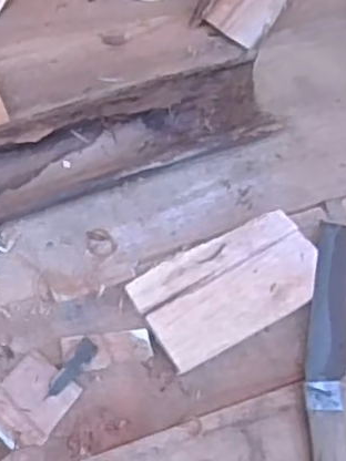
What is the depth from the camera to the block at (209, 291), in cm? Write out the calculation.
Edges: (152, 331), (311, 241)
True size across the line of sight ≈ 16.9 cm
Size in pixels = √((311 - 152)² + (331 - 241)²) = 183 px
Focal length ≈ 760 px
Distance from the camera = focal length × true size / size in pixels = 760 × 16.9 / 183 = 70.2 cm
